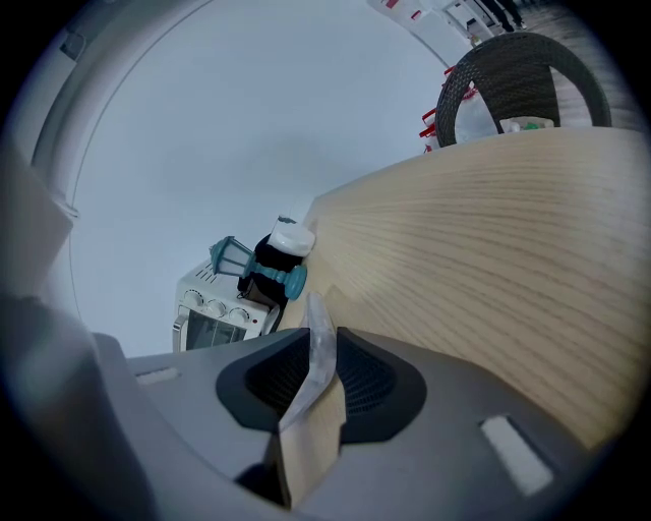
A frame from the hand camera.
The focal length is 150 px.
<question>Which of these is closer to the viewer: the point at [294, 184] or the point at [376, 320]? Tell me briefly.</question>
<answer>The point at [376, 320] is closer.</answer>
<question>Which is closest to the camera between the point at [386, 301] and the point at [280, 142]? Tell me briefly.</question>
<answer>The nearer one is the point at [386, 301].</answer>
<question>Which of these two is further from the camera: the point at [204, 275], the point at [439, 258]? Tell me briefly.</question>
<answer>The point at [204, 275] sits farther back.</answer>
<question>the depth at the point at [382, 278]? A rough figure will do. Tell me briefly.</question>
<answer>Estimated at 12 cm.</answer>
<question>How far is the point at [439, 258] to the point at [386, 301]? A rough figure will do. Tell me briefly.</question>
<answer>I'd say 5 cm.</answer>
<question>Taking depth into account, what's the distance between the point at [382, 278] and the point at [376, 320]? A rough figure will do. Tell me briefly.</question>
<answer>They're about 3 cm apart.</answer>
